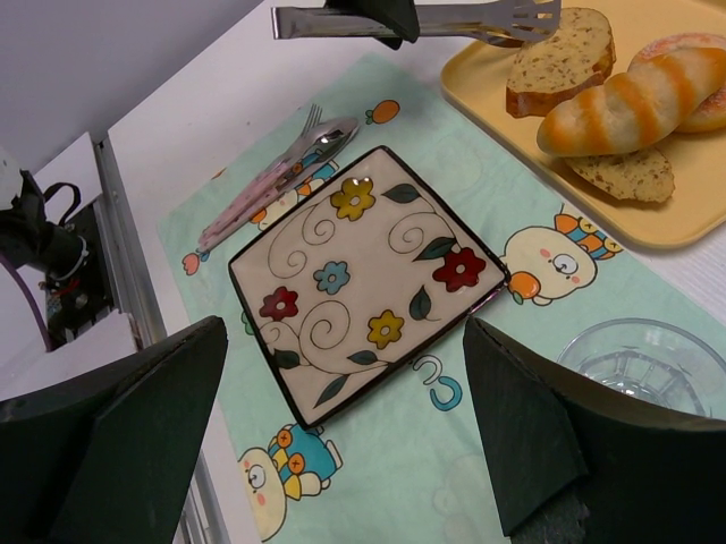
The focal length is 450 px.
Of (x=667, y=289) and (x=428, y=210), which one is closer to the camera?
(x=667, y=289)

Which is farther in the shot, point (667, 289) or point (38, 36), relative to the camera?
point (38, 36)

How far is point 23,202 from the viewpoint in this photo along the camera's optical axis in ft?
1.62

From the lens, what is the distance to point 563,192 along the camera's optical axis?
1.232 feet

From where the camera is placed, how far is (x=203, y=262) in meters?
0.52

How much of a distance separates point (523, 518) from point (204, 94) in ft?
2.38

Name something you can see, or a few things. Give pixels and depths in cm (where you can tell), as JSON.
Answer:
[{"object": "small bread chunk", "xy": [624, 175], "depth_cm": 34.1}, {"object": "flowered plate", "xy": [340, 237], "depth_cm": 43.9}, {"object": "clear glass", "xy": [646, 362]}, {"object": "striped croissant", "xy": [624, 102], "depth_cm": 31.6}]

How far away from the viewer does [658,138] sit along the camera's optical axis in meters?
0.32

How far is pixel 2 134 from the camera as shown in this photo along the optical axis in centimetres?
72.3

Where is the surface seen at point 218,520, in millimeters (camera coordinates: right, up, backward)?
(-123, -205, -372)

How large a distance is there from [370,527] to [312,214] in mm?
290

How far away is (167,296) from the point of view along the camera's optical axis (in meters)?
0.52

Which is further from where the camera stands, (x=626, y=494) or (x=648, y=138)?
(x=648, y=138)

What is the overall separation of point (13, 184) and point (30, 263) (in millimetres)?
113

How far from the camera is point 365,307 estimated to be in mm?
394

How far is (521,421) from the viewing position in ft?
0.33

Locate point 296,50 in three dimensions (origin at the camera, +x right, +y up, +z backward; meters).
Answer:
(-0.095, 0.326, -0.629)

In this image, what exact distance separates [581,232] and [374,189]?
0.638 ft
